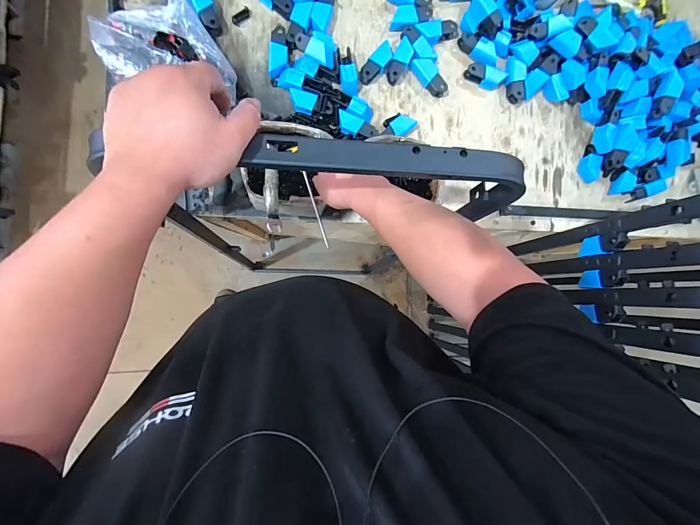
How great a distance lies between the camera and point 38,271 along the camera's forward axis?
0.731 ft

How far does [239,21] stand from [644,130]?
857 mm

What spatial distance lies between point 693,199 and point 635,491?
1.609ft

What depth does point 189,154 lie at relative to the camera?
26.1 cm

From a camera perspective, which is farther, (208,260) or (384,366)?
(208,260)

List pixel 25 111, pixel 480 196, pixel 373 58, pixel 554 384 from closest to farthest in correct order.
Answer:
1. pixel 554 384
2. pixel 480 196
3. pixel 373 58
4. pixel 25 111

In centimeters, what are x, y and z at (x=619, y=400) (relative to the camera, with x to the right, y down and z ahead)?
(17.1, 8.7, 20.6)

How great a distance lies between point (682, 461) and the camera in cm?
16.8

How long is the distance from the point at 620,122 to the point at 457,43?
0.378 metres

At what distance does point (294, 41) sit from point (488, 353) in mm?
630

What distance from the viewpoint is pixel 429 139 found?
0.665 metres

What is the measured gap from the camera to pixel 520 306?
31.1 centimetres

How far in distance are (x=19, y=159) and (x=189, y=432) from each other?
5.360ft

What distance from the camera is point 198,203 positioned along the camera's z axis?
606 millimetres

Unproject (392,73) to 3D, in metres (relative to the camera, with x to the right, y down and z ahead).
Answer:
(0.083, -0.373, 0.639)

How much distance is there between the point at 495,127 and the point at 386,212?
0.431 meters

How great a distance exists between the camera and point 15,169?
1.228 meters

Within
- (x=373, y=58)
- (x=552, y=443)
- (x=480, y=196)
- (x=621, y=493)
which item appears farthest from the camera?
(x=373, y=58)

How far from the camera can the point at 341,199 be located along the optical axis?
0.482m

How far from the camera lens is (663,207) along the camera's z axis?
0.488 meters

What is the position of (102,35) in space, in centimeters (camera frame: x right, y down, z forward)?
(-39.7, -36.4, 52.0)

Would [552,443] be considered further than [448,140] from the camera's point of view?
No

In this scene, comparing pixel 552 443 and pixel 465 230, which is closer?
pixel 552 443
